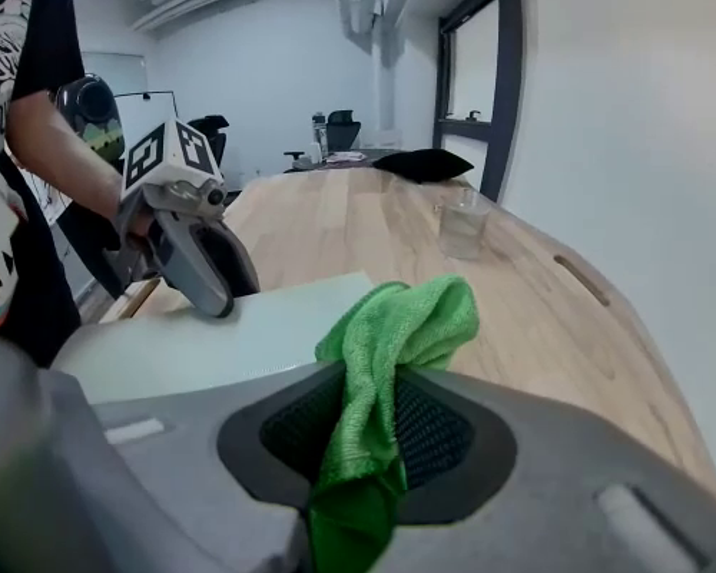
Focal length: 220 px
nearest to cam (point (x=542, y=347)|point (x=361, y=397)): point (x=361, y=397)
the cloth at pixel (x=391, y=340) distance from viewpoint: 0.10 m
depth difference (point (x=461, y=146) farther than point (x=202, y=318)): 0.98 m
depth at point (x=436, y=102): 1.26 m
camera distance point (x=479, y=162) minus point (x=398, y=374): 0.89 m
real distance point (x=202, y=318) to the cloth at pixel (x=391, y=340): 0.16 m
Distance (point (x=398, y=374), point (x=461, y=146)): 1.55 m
